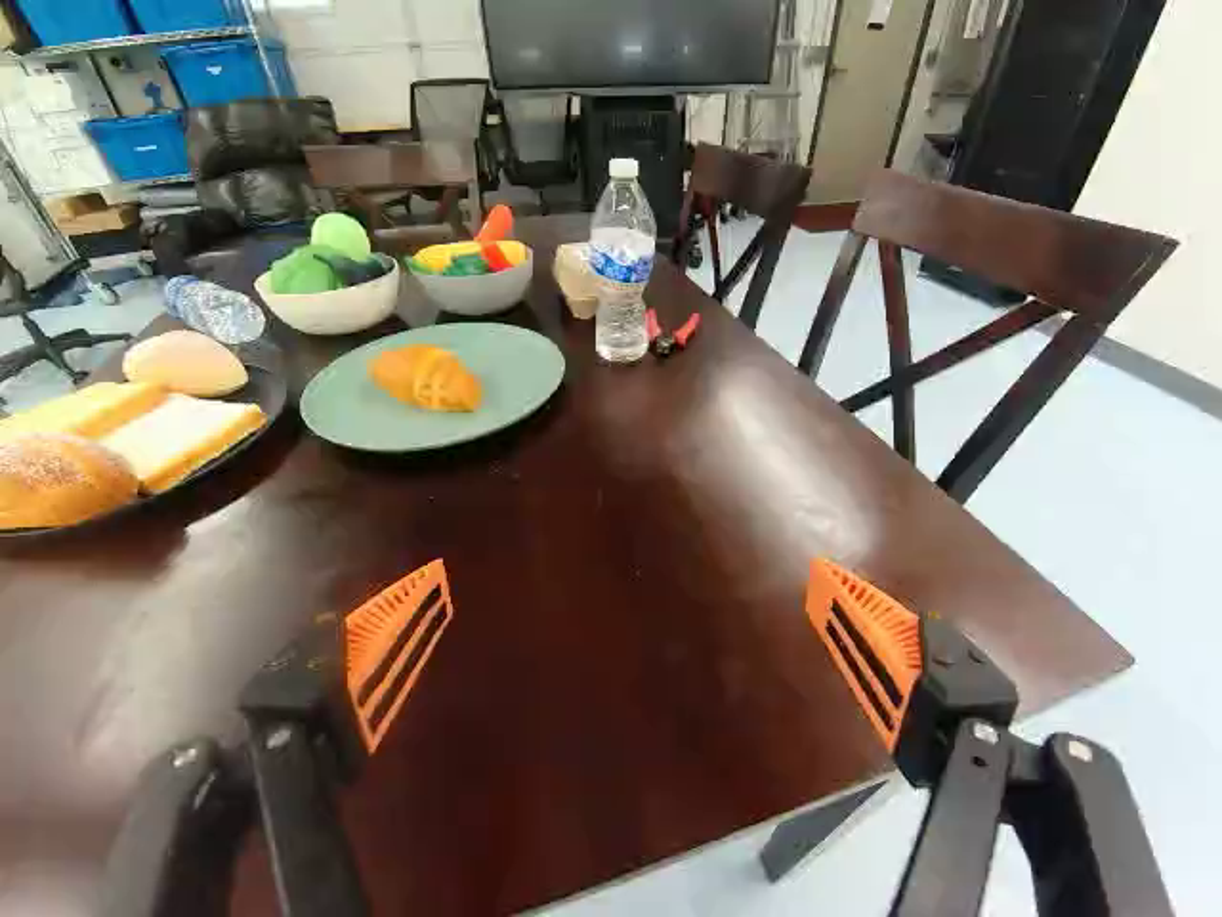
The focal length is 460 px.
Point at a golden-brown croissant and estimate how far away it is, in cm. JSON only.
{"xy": [426, 377], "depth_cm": 42.7}
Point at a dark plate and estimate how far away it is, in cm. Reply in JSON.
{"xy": [268, 396], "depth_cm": 46.1}
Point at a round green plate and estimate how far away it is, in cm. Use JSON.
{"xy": [340, 413], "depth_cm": 43.4}
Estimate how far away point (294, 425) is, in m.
0.439
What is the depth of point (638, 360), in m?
0.530
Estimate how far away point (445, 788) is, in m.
0.208
